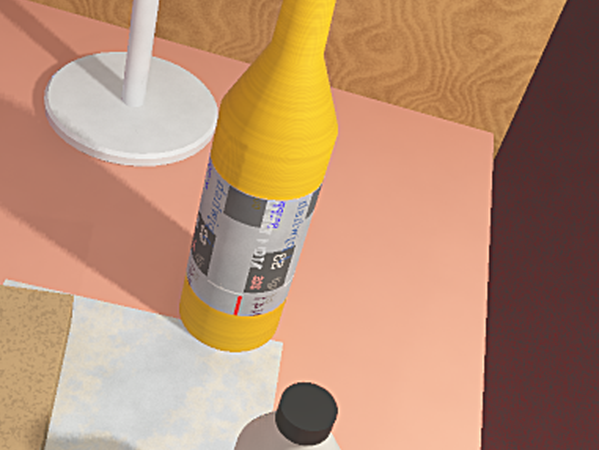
Comparing point 194,151 with point 63,359, the object at greater depth is point 194,151.
As the crow flies, point 329,439 to point 340,427 is 176 mm.
Along the depth axis, point 269,266 lies beyond point 329,439 by 143 mm.
By my estimate, point 200,312 is 694 mm from the camera.
Point 66,425 and point 194,151 sit about 299 mm from each other.
The segment joining point 63,359 and point 269,266 has a length of 157 mm.
The range from the camera to point 340,427 is 685 mm.
The depth of point 66,425 is 636 mm.
